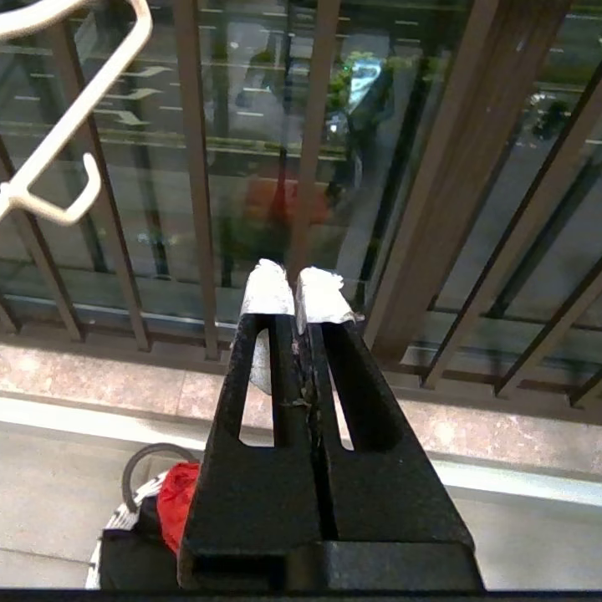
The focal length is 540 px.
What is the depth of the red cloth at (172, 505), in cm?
84.4
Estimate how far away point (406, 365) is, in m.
0.978
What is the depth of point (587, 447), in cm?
94.2
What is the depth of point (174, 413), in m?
1.019
